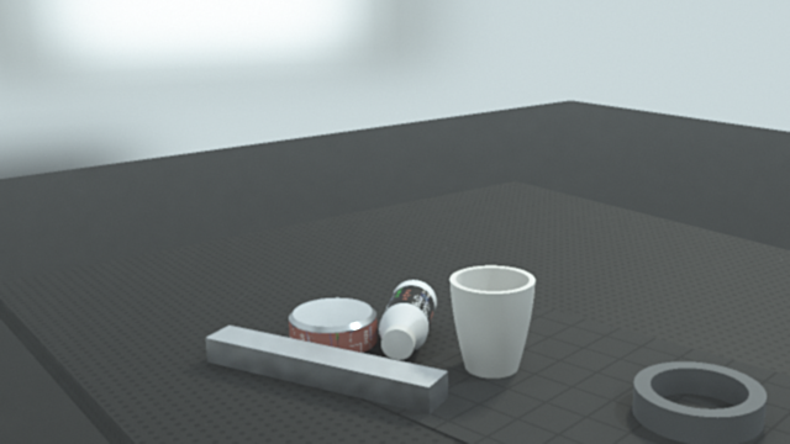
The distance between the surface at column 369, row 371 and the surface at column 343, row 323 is 94 mm.
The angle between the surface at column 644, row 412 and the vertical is 0°.
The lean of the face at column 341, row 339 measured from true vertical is 0°.
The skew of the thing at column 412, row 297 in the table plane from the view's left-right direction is 81°.
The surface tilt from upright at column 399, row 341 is 0°.
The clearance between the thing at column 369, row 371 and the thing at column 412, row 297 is 29 mm.
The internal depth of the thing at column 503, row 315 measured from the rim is 80 mm.
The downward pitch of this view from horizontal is 15°.
